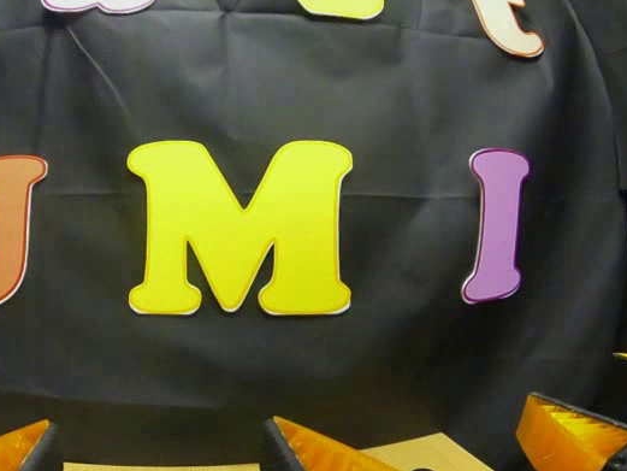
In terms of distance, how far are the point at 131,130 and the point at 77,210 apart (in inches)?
5.22

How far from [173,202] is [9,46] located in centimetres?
36.5

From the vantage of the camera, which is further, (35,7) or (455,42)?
(455,42)

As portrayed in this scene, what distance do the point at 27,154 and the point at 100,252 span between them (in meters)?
0.178

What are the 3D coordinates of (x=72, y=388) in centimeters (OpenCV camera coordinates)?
(-29.7, 23.0, 38.9)

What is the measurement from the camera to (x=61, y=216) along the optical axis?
39.2cm

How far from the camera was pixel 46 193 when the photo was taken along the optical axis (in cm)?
38.5

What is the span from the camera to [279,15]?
19.11 inches

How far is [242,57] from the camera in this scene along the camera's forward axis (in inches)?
18.32

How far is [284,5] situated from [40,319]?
0.613 meters

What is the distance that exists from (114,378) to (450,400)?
0.563 meters

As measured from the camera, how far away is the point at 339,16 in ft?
1.690

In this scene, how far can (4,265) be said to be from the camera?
36.2 centimetres

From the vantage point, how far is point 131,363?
0.420 metres

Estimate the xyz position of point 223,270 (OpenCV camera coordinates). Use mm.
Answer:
(-108, 48, 454)

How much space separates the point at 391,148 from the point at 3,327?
1.957ft

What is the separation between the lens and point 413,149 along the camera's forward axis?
0.546 meters

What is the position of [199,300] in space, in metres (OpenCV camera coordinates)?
(-0.137, 0.090, 0.447)

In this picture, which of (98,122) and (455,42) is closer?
(98,122)

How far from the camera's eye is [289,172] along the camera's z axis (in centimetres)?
48.1

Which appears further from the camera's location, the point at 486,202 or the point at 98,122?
the point at 486,202
